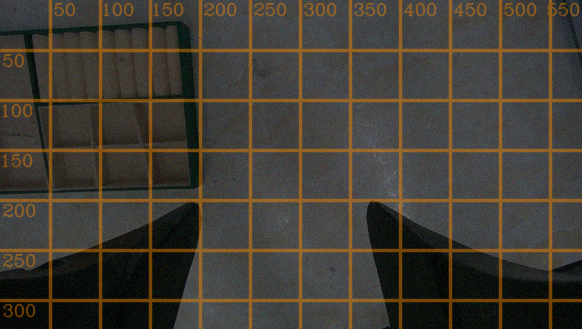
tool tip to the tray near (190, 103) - 18.4 centimetres
